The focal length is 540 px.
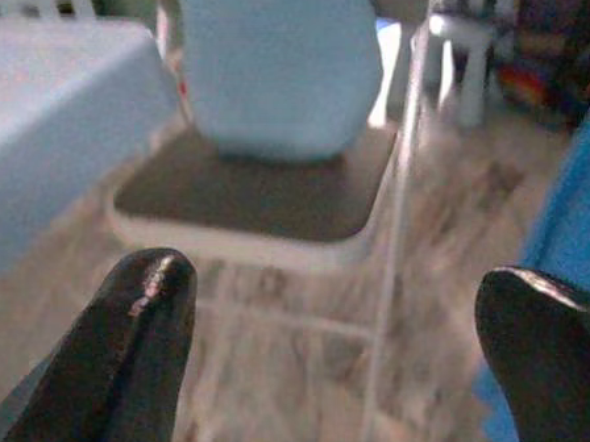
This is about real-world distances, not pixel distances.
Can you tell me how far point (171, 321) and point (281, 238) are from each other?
0.56m

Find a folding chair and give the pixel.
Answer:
[265, 203]

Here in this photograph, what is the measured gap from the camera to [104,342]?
0.07 m

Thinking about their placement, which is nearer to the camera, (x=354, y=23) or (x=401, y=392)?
(x=354, y=23)

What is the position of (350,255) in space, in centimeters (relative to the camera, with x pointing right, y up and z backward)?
(6.7, -4.2, -64.1)

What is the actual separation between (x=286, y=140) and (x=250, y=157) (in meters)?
0.07

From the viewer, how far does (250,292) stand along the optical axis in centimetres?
113.8

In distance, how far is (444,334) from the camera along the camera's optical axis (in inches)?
40.45

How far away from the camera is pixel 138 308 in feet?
0.25

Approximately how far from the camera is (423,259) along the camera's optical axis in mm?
1198

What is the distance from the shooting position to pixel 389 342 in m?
1.02

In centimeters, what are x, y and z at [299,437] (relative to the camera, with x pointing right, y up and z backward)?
(0.8, -35.9, -87.6)

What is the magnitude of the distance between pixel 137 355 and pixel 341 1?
2.317 feet

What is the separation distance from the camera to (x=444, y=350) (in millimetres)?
998

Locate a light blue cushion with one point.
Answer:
(270, 40)

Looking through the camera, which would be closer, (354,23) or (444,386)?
(354,23)

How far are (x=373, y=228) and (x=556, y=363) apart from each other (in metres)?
0.61

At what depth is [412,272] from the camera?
1.17 m

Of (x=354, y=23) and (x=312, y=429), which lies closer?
(x=354, y=23)
